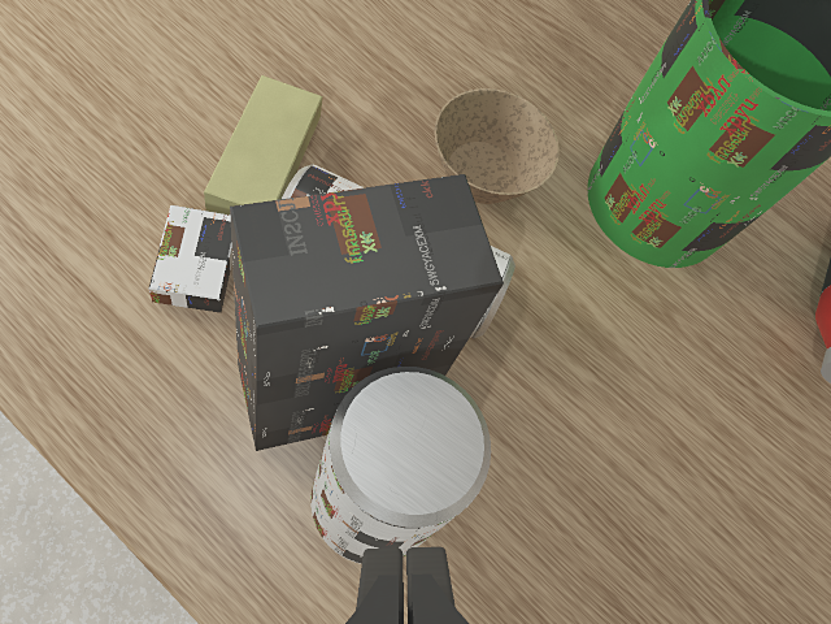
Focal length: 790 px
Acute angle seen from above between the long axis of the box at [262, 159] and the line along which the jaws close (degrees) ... 73°
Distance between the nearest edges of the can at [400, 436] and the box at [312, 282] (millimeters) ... 8 millimetres
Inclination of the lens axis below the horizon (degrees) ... 63°
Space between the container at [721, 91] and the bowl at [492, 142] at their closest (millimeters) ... 31 millimetres
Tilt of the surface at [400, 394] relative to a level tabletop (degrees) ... 0°
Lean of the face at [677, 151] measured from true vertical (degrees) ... 1°
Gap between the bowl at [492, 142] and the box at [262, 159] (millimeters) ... 75 millimetres
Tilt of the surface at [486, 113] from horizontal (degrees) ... 66°
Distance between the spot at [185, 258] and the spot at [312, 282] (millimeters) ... 182 millimetres
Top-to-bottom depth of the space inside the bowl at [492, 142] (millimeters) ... 34 millimetres
